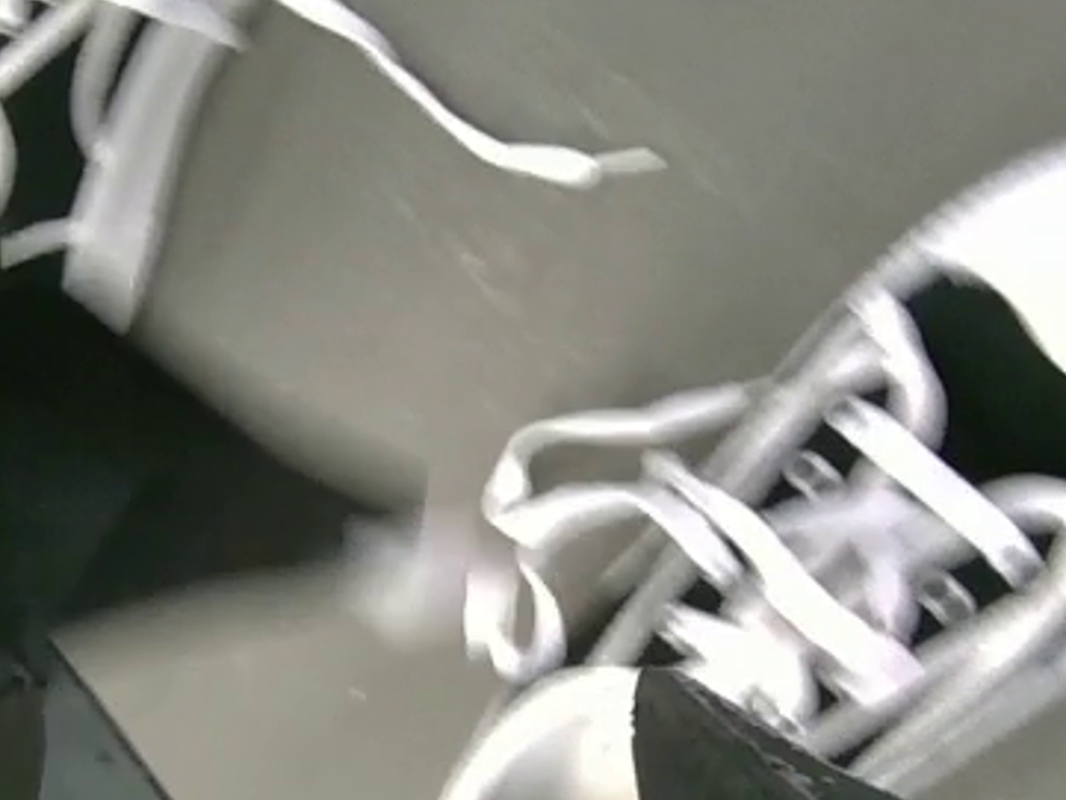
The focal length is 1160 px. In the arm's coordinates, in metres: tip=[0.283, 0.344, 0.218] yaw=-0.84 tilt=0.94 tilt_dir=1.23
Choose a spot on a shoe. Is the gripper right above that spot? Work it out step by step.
Shoe: at (1037, 435)
Going straight down, the gripper lands at: (663, 588)
Error right in the image ~ 0.070 m
Error up in the image ~ 0.035 m
Image right, in the arm's axes = (cos(yaw), sin(yaw)) = (cos(-0.84), sin(-0.84)) = (0.667, -0.745)
Image up, in the arm's axes = (-sin(yaw), cos(yaw)) = (0.745, 0.667)
Move = error right * image right + error up * image up = 0.070 * (0.667, -0.745) + 0.035 * (0.745, 0.667) = (0.073, -0.029) m
Goal = tip + move = (0.283, 0.344) + (0.073, -0.029) = (0.356, 0.315) m
Distance to move = sqrt(0.073**2 + (-0.029)**2) = 0.079 m
Lined up (within 0.02 m)? 0.079 >= 0.02, so no
